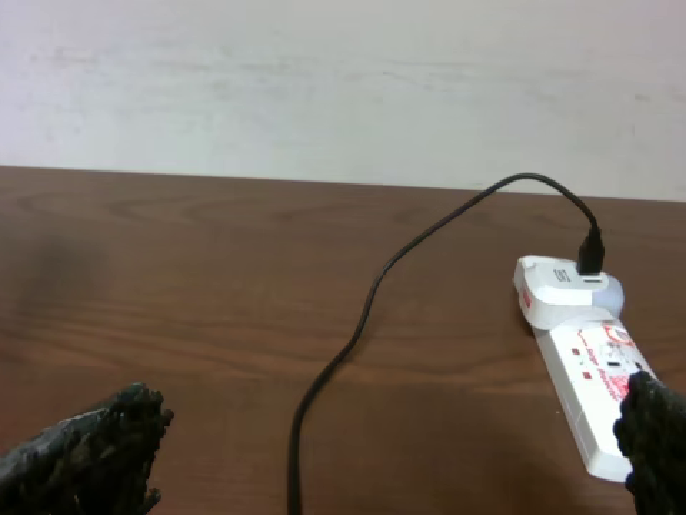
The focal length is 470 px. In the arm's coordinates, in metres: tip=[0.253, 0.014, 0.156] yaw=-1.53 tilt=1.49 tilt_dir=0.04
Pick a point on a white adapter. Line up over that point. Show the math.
White adapter: at (572, 302)
Where the gripper would land: below the picture
Offset right in the picture: about 0.140 m
Offset up in the picture: about 0.207 m
Picture right, in the arm's axes = (cos(yaw), sin(yaw)) = (cos(-1.53), sin(-1.53)) = (0.041, -0.999)
Picture up, in the arm's axes = (-sin(yaw), cos(yaw)) = (0.999, 0.041)
Move = offset right * picture right + offset up * picture up = 0.140 * (0.041, -0.999) + 0.207 * (0.999, 0.041) = (0.213, -0.131) m
New position = tip + move = (0.253, 0.014) + (0.213, -0.131) = (0.466, -0.117) m
Distance to move = sqrt(0.213^2 + (-0.131)^2) = 0.250 m
Already lined up (within 0.02 m)? 0.250 >= 0.02, so no
